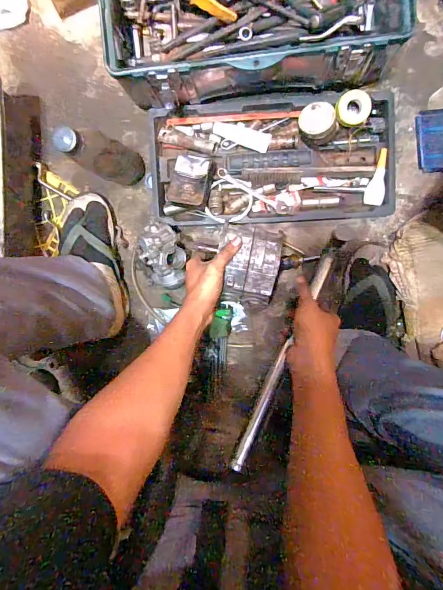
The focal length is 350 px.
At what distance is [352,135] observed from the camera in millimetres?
585

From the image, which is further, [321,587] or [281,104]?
[281,104]

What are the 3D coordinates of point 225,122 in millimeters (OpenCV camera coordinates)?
(6, -309, 594)

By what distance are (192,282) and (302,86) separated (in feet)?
1.25

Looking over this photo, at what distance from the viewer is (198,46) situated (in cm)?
52.1

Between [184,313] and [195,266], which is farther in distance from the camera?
[195,266]

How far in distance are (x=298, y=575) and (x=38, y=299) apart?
41.9 cm

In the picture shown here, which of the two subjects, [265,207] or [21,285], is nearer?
[21,285]

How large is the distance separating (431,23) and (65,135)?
643 millimetres

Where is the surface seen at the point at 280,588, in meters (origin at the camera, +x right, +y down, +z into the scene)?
(0.053, 0.263, 0.341)

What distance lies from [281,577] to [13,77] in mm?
869

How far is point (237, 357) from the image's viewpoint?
0.68 meters

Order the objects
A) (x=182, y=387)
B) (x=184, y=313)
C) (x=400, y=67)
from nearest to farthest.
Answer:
(x=182, y=387) < (x=184, y=313) < (x=400, y=67)

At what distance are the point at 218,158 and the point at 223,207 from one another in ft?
0.29

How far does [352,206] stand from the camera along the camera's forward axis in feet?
2.03

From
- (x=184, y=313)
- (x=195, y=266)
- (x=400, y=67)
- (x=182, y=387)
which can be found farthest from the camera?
(x=400, y=67)

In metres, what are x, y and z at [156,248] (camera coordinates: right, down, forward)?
(-0.109, -0.079, 0.577)

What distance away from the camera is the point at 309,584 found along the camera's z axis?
338 millimetres

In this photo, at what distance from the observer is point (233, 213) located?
62.7cm

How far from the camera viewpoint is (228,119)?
603 millimetres

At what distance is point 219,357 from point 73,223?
1.195ft

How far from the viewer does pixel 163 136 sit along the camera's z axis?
60.9 cm

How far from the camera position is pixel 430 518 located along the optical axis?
328mm
